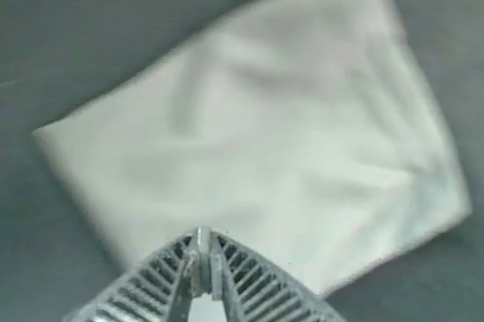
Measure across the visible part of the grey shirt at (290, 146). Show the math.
Physical size ≈ 22.2 cm
Edge pixels: (107, 244), (424, 76)
Size in pixels = √((424 - 107)² + (244 - 76)²) = 359 px
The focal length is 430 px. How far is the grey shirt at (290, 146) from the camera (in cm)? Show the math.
Depth = focal length × physical size / size in pixels = 430 × 22.2 / 359 = 26.6 cm
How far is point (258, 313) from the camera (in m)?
0.098
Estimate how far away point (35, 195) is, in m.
0.268
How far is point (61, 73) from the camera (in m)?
0.266
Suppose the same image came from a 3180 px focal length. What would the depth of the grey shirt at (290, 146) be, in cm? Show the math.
Depth = focal length × physical size / size in pixels = 3180 × 22.2 / 359 = 196.6 cm
